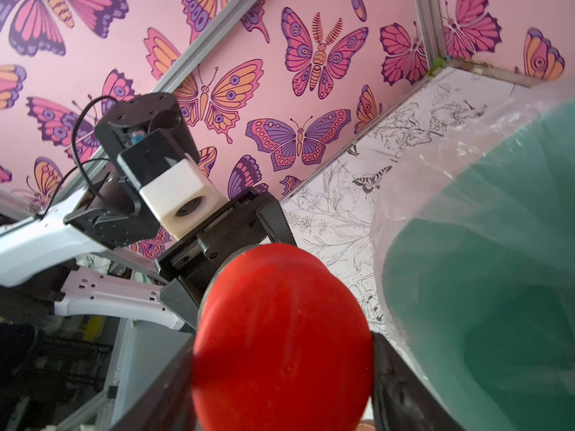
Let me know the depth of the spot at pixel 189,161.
134 millimeters
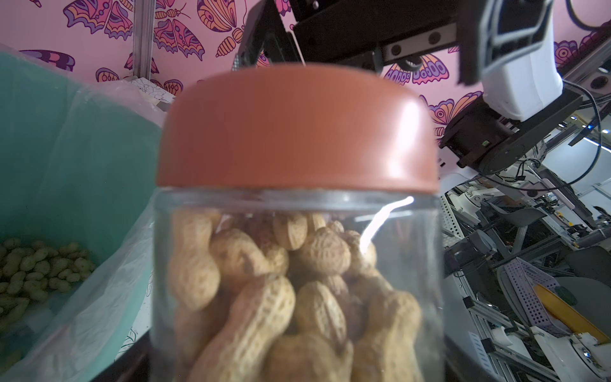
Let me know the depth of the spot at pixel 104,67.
564 millimeters
